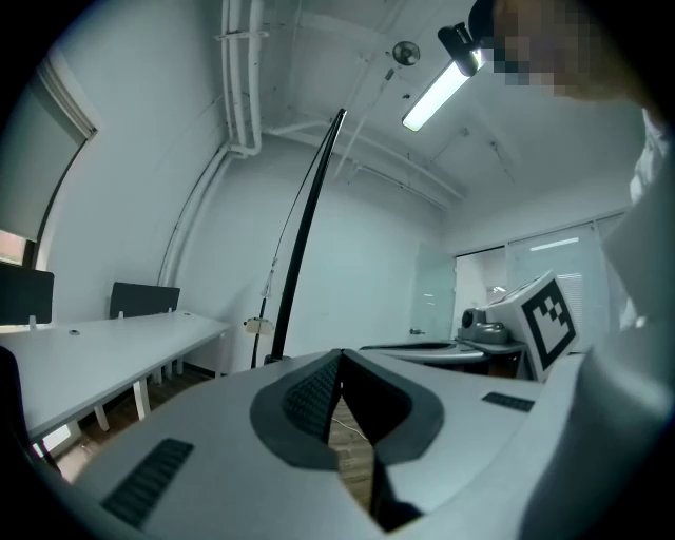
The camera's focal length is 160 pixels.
Query: Give me the range from the camera to the surface at (219, 338). (Unit: meters) Return JSON.
Result: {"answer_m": 1.46}
Query: Given the surface at (390, 251) and the surface at (278, 280), return the one farther from the camera. Return JSON.
Result: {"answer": "surface at (390, 251)"}
Query: Say how far the surface at (390, 251) is from the surface at (321, 257). (Unit: meters) Return JSON.
Result: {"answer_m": 1.03}
Query: How far into the scene is the surface at (249, 274), counting from the camera (meters)? Return JSON.
Result: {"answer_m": 1.67}
Query: Please estimate how far the surface at (272, 185) lies from the surface at (364, 321). (Unit: meters) Return JSON.
Result: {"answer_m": 2.15}
Query: How far is the surface at (364, 321) from where the picture was taken (meters)? Return JSON.
Result: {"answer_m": 2.02}
Query: dist the surface at (249, 274) to the surface at (219, 338) (meters)? Return JSON.
Result: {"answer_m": 0.80}
Query: What's the camera's distance to the surface at (272, 185) (meters)? Return JSON.
Result: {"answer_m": 1.84}
